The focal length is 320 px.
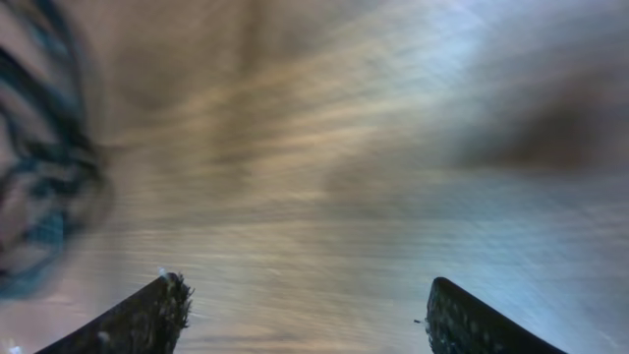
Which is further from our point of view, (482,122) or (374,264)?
(374,264)

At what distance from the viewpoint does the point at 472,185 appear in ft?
0.417

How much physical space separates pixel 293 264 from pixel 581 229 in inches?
5.37

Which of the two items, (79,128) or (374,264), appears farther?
(79,128)

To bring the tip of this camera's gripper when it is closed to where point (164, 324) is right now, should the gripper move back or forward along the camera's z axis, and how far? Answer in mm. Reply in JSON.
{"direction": "back", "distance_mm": 17}

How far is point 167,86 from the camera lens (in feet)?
0.654

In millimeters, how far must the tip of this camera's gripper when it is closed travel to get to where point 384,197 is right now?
68

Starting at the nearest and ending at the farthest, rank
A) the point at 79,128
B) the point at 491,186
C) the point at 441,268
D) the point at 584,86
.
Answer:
the point at 584,86, the point at 491,186, the point at 441,268, the point at 79,128

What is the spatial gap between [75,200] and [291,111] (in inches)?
11.11

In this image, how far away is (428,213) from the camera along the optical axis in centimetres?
14.0

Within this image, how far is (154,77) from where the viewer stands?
7.98 inches

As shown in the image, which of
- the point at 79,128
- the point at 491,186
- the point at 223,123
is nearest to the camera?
the point at 491,186

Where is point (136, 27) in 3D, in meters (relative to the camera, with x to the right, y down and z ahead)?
(-0.110, -0.093, 0.198)

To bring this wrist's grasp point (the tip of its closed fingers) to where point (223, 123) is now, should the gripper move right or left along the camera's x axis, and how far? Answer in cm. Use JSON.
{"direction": "left", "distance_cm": 5.1}

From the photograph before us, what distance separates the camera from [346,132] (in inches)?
5.82

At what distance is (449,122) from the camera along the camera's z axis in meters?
0.125

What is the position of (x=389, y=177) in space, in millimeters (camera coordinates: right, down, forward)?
(35, 1, 144)

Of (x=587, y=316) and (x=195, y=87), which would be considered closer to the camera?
(x=587, y=316)

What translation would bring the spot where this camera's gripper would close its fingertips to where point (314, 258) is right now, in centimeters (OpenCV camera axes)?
(0.2, 1.2, 8.6)

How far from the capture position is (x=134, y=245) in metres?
0.282

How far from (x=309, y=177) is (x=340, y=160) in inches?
0.83

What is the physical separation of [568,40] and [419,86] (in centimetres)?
4.7

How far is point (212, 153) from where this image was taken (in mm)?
197

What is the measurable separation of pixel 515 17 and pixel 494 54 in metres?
0.012

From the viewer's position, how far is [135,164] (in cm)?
24.3

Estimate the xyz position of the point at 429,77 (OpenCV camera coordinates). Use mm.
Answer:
(46, -38, 123)

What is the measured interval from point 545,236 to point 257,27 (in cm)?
15.4
